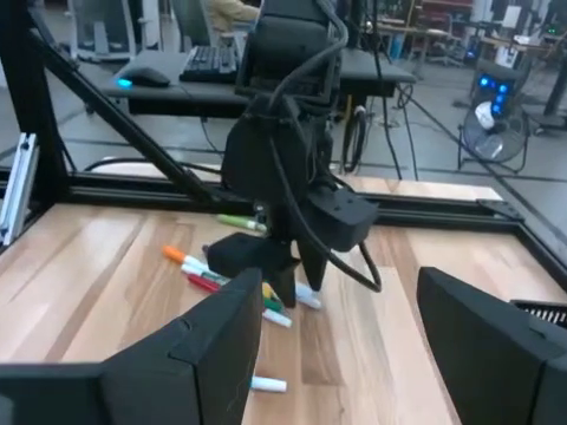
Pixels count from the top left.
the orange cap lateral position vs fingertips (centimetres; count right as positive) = -17.5
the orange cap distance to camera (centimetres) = 48.2
